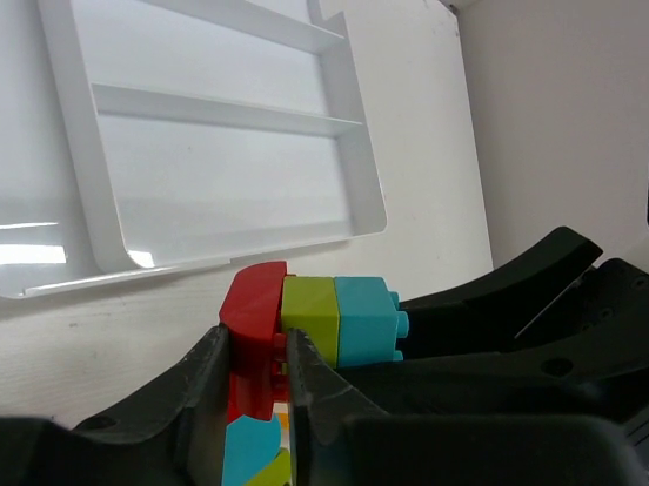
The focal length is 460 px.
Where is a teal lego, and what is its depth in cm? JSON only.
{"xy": [373, 322], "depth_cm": 15.2}
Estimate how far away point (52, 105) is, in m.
0.252
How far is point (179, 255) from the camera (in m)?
0.297
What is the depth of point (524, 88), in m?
0.689
